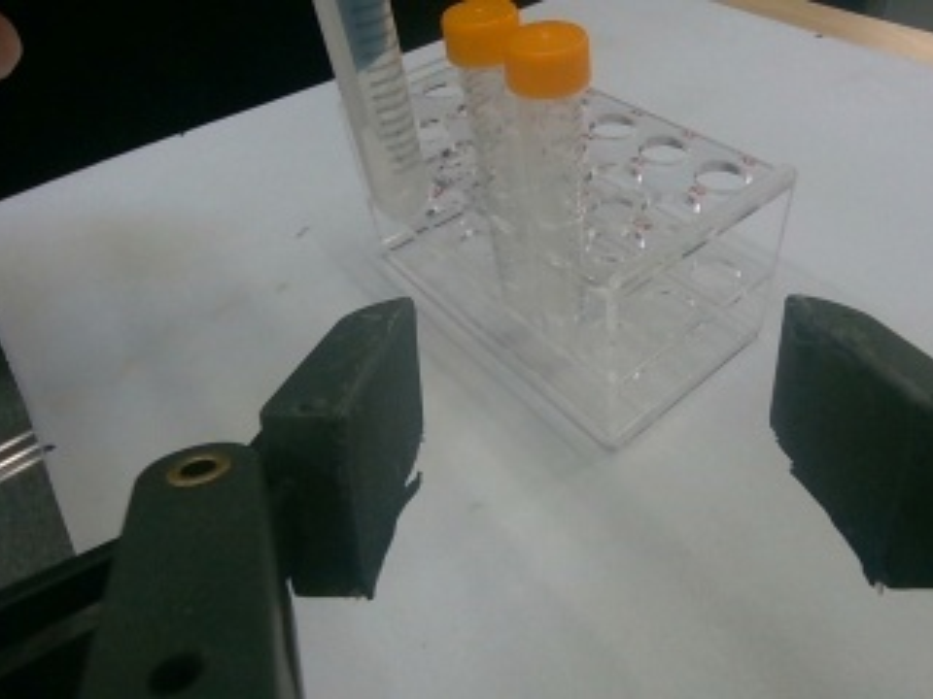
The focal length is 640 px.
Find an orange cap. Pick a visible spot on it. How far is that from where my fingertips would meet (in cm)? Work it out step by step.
Where the fingertips would meet: at (603, 386), depth ≈ 11.2 cm
Orange cap: at (546, 48), depth ≈ 14.8 cm
Ahead = object depth − fingertip depth = 14.8 − 11.2 = 3.6 cm
Right of the fingertips ≈ -1.0 cm
Down from the fingertips ≈ -7.7 cm
Straight-line distance = √(ahead² + right² + down²) = √(3.6² + (-1.0)² + (-7.7)²) = 8.6 cm
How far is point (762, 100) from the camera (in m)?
0.374
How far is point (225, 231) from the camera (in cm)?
31.7
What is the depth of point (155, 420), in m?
0.236
